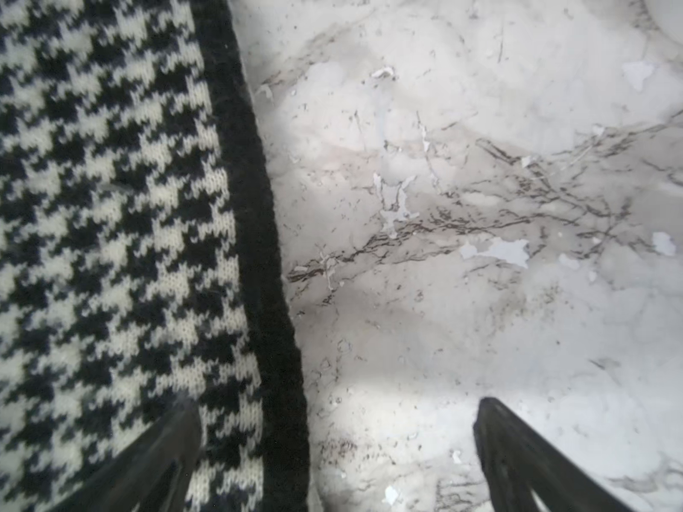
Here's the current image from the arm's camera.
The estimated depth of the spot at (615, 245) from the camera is 14.3 cm.
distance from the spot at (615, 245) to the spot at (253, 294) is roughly 17.2 cm
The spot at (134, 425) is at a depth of 12.1 cm.
